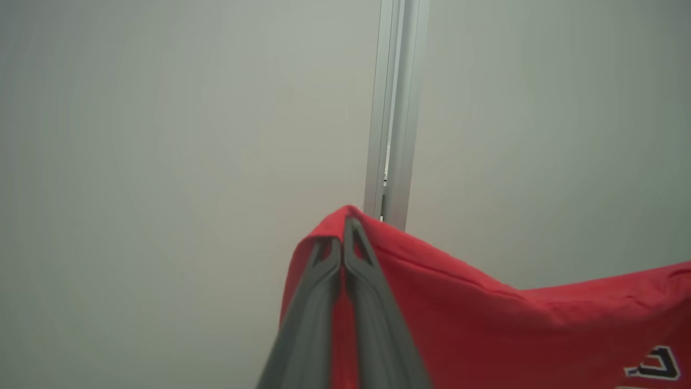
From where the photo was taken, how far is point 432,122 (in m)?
0.404

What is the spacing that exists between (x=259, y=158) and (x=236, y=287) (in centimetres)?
17.9

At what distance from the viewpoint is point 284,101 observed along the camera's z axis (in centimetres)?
34.2

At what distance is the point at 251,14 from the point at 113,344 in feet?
1.491

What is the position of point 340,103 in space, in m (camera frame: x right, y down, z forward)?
(-0.005, -0.140, 0.361)

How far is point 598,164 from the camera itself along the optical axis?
1.695ft

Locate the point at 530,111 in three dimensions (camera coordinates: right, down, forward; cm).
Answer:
(31.9, -16.3, 44.3)

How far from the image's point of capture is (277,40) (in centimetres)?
32.8

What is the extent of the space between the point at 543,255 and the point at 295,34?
0.582 metres

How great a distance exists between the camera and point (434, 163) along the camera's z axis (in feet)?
1.369

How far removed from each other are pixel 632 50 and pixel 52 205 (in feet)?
3.216

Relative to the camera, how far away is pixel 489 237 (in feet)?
1.534

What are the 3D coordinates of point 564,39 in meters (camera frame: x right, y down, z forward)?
(0.385, -0.292, 0.440)

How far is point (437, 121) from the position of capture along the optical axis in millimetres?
406

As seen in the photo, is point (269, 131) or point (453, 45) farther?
point (453, 45)

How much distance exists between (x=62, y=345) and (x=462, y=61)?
0.674 m

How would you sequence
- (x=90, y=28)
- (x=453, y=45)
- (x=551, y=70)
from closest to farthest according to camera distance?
(x=90, y=28)
(x=453, y=45)
(x=551, y=70)

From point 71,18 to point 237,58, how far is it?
0.179m

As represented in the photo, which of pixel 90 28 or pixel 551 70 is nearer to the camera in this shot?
pixel 90 28

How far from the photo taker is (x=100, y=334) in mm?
322

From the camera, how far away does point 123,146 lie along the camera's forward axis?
302 millimetres

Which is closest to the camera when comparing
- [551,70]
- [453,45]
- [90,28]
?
[90,28]
